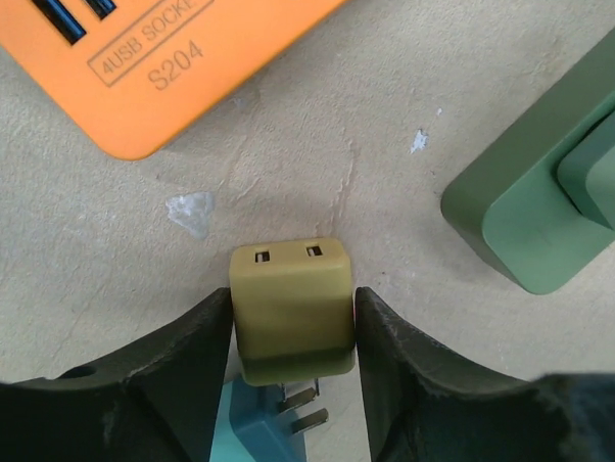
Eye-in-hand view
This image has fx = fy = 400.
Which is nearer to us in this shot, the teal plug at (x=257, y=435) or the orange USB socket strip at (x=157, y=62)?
The orange USB socket strip
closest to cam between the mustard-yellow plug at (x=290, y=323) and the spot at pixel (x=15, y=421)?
The spot at pixel (x=15, y=421)
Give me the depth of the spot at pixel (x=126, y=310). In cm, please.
15.1 centimeters
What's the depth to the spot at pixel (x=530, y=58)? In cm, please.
13.9 centimeters
